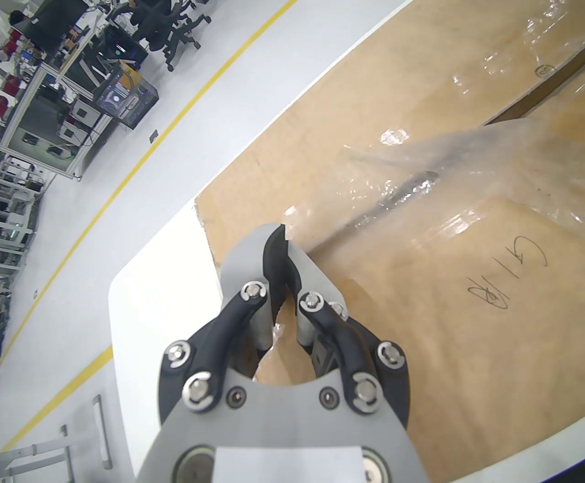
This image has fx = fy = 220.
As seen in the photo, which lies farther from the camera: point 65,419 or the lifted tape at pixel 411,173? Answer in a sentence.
Between point 65,419 and the lifted tape at pixel 411,173, the greater distance from the camera belongs to point 65,419.
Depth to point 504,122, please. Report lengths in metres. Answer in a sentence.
The estimated depth of point 504,122 from the camera is 0.100 metres.
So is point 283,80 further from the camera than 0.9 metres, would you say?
Yep.
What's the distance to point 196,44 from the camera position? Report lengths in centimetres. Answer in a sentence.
From the viewpoint of this photo, point 196,44 is 206.8 centimetres away.
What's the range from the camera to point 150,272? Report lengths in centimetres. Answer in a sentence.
The distance from the camera to point 150,272 is 48.4 centimetres.
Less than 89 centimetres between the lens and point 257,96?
Nope.
